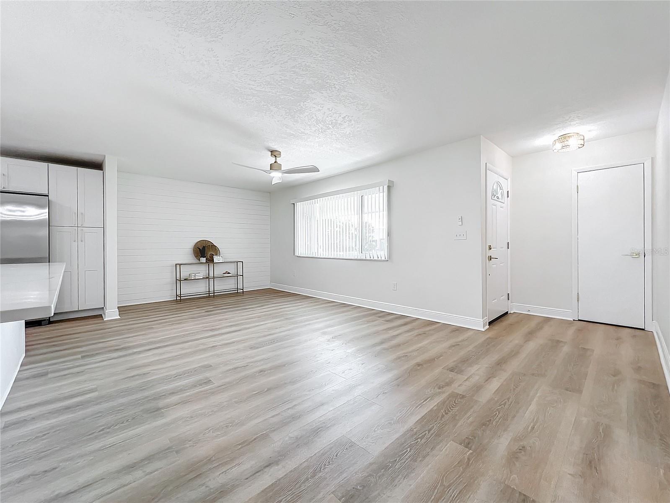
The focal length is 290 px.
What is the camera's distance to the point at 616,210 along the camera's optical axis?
13.1 ft

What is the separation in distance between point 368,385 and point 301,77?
8.61 ft

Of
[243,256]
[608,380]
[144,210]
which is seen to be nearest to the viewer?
[608,380]

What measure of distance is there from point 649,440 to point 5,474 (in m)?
3.50

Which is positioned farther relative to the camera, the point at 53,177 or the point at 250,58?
the point at 53,177

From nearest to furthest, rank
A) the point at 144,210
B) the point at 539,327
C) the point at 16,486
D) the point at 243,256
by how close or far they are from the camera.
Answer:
1. the point at 16,486
2. the point at 539,327
3. the point at 144,210
4. the point at 243,256

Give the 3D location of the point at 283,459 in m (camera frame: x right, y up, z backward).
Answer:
(-0.28, -1.12, -1.58)

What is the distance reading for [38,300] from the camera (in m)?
0.88

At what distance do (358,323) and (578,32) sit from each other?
3.67 m

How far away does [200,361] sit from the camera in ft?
9.53

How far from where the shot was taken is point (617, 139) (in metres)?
3.95

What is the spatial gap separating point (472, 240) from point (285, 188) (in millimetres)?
4766

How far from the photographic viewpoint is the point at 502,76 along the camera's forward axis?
8.19ft

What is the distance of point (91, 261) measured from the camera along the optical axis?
481 cm

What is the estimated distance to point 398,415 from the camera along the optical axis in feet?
6.49

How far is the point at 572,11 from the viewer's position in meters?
1.81

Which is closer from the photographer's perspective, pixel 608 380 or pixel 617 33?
pixel 617 33

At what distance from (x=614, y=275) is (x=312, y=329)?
418 cm

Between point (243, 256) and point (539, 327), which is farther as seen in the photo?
point (243, 256)

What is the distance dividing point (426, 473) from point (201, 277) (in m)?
6.15

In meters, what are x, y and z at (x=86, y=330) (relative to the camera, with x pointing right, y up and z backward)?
(-3.38, -1.08, -4.00)

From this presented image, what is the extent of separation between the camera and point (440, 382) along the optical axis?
245 cm

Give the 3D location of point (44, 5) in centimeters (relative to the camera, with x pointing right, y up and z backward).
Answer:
(-171, 144, -173)
